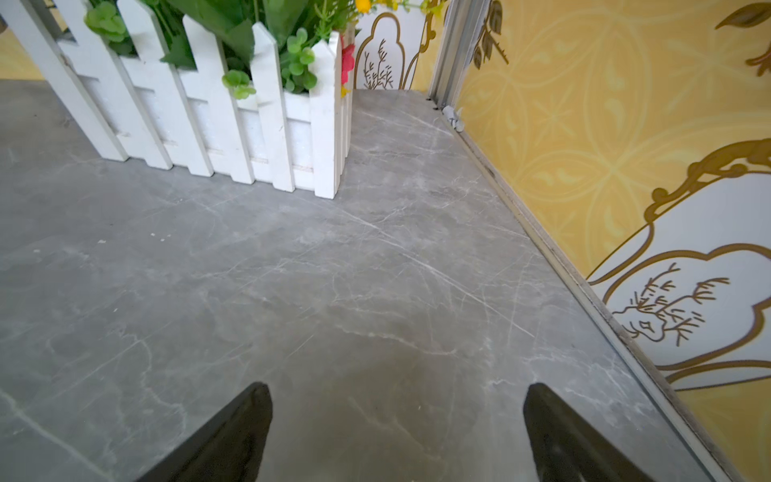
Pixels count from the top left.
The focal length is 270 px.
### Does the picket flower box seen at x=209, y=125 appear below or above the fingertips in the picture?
Above

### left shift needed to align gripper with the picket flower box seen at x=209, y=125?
Yep

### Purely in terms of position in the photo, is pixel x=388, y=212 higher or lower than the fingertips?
Higher

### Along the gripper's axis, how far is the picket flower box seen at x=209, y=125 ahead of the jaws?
Approx. 17.4 centimeters

